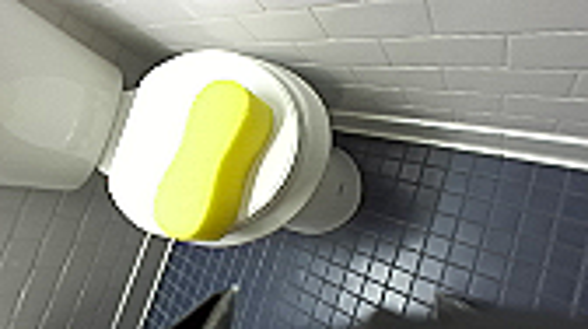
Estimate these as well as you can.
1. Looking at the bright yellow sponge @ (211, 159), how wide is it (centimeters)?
11.3 cm
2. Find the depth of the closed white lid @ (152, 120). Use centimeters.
64.1 cm
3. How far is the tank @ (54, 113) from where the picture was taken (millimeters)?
666 mm
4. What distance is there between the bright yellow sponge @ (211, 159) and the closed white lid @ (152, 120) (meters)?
0.304 m
